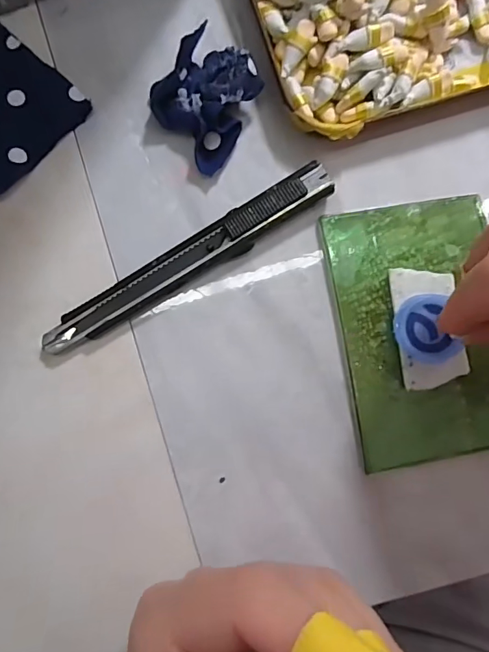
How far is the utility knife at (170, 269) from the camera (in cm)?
18.7
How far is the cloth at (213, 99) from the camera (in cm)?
18.6
